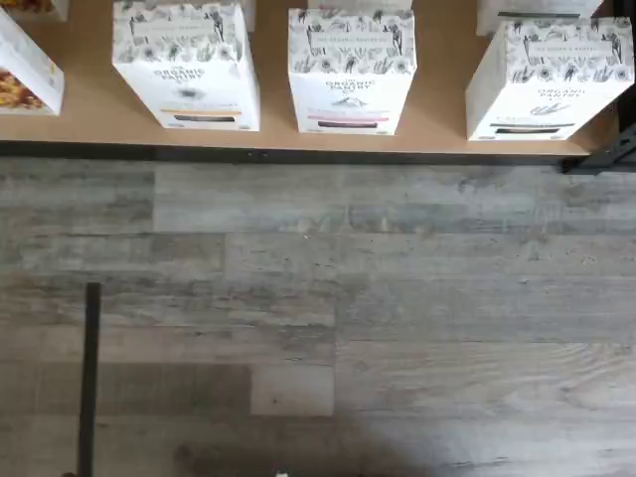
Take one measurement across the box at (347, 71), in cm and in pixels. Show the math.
Real size ≈ 12.0 cm
Opposite edges: (288, 70), (414, 73)
Size in the image = sqrt((414 - 288)^2 + (73 - 70)^2) = 126 px
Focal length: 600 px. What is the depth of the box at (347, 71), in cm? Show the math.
Depth = focal length * real size / size in the image = 600 * 12.0 / 126 = 57.1 cm
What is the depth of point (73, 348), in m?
0.785
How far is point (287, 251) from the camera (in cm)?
79.8
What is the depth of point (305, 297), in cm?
78.8
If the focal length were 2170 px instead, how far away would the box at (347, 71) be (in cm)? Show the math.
Depth = focal length * real size / size in the image = 2170 * 12.0 / 126 = 206.7 cm
